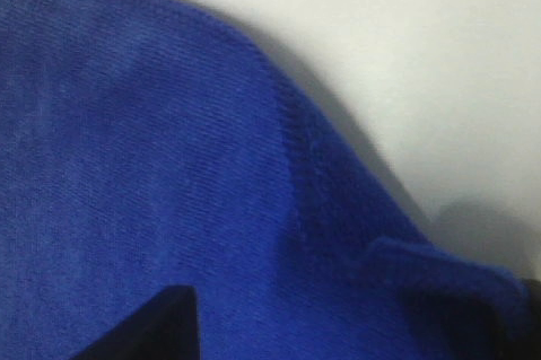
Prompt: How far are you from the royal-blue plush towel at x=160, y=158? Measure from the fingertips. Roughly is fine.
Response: approx. 6 cm

